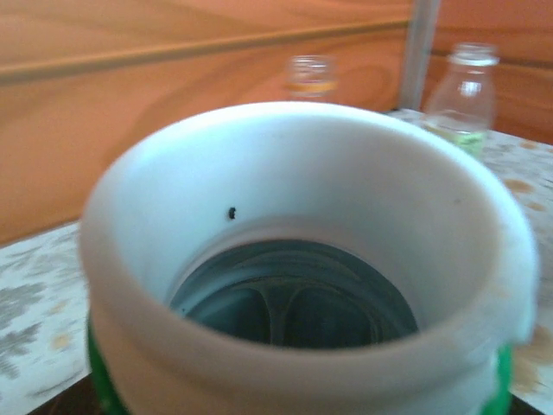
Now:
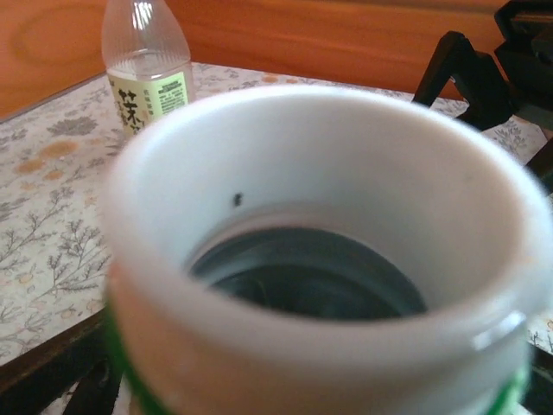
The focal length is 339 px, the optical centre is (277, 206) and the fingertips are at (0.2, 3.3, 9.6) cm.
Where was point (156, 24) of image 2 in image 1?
[475, 97]
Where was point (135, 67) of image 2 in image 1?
[446, 123]
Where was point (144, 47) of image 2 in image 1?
[455, 109]
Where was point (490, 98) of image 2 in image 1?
out of view
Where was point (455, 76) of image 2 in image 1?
out of view
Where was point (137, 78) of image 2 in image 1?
[450, 130]
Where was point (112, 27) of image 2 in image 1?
[443, 92]
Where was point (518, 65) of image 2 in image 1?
out of view
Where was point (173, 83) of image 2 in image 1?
[472, 139]
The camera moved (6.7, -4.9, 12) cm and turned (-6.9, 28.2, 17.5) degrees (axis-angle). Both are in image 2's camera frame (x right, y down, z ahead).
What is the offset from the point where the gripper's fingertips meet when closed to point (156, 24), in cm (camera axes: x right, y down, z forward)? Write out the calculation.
In image 1: (475, 97)
Lens distortion: small
Corrected for the turn = (475, 97) rotated by (6.9, -28.2, -17.5) degrees = (253, 39)
Disparity in x = 253 - 156 = 97 px
Pixels from centre = 253 - 277 = -24 px
Depth = (focal length * move right - pixels from centre * move ahead) / disparity = (339 * 6.7 - (-24) * 12) / 97 = (2271.3 - (-288)) / 97 = 2559.3 / 97 = 26.4 cm
Right of the camera: about -9.5 cm
Down from the camera: about -14.4 cm
Offset = (right, down, depth) - fingertips = (-9.5, -14.4, 26.4) - (0.2, 3.3, 9.6) = (-9.7, -17.7, 16.8) cm
Between the fingers? no
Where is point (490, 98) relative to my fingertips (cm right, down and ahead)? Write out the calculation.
In image 1: out of view, so can't triangulate
Depth by eye: about 20.7 cm
Right of the camera: about 13.2 cm
Down from the camera: about -6.7 cm
Offset = (right, down, depth) - fingertips = (13.2, -6.7, 20.7) - (0.2, 3.3, 9.6) = (13.0, -10.0, 11.1) cm
Between the fingers? no
